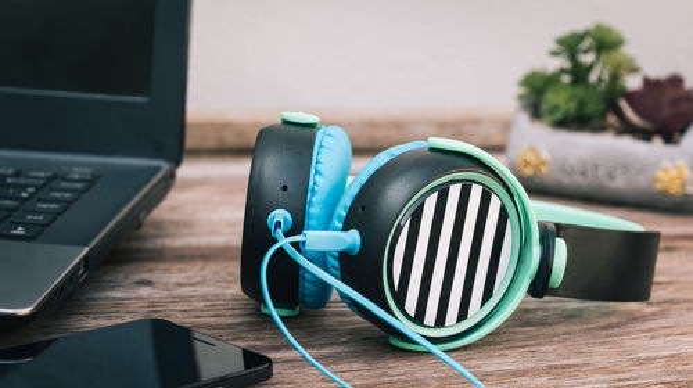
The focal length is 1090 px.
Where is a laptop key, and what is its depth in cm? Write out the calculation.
Position in the image: (33, 219)
Edges: (11, 219), (54, 219)
Apparent size = 54 − 11 = 43 px
True size ≈ 2.1 cm
Depth = focal length × true size ÷ apparent size = 1090 × 2.1 ÷ 43 = 53.2 cm
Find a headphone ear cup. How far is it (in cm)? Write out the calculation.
Position in the image: (302, 196)
Edges: (276, 304), (305, 126)
Apparent size = √((305 − 276)² + (304 − 126)²) = 180 px
True size ≈ 7.8 cm
Depth = focal length × true size ÷ apparent size = 1090 × 7.8 ÷ 180 = 47.2 cm
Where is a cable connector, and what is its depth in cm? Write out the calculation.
Position in the image: (331, 241)
Edges: (302, 241), (359, 241)
Apparent size = 359 − 302 = 57 px
True size ≈ 2.4 cm
Depth = focal length × true size ÷ apparent size = 1090 × 2.4 ÷ 57 = 45.9 cm
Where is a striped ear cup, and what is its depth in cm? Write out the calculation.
Position in the image: (440, 245)
Edges: (397, 155), (483, 334)
Apparent size = √((483 − 397)² + (334 − 155)²) = 199 px
True size ≈ 8.5 cm
Depth = focal length × true size ÷ apparent size = 1090 × 8.5 ÷ 199 = 46.6 cm
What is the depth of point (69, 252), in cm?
49.7
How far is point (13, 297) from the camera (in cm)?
45.6
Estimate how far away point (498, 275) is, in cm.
48.7
